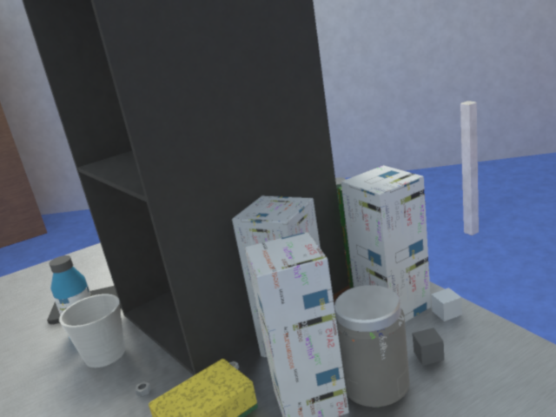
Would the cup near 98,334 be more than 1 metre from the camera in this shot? No
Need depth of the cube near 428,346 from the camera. Approximately 0.627 metres
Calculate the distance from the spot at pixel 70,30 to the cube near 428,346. Approximately 0.614 metres
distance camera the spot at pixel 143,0 Approximately 0.545 metres
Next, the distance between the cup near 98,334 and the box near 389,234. Approximately 0.406 metres
